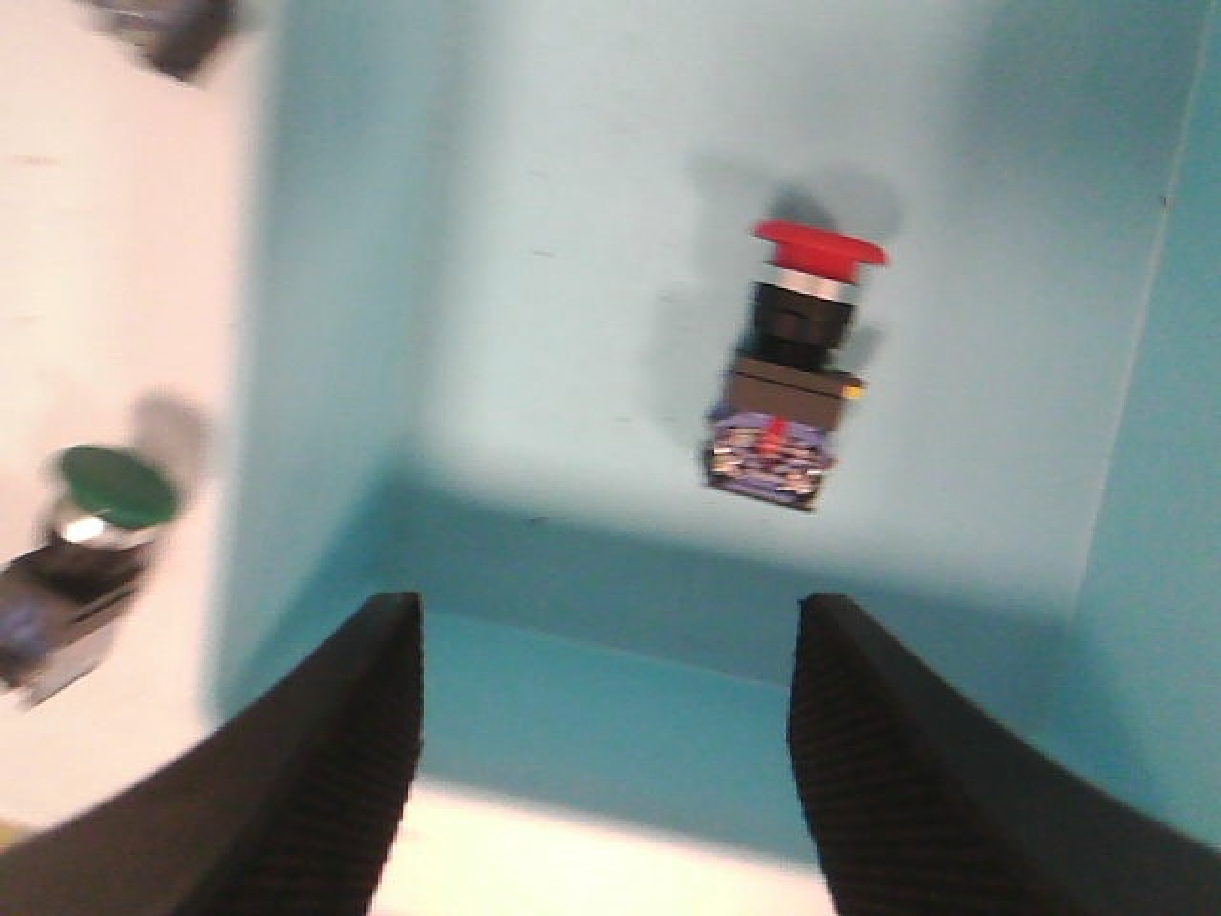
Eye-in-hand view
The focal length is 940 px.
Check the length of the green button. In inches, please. It measures roughly 1.4 inches.
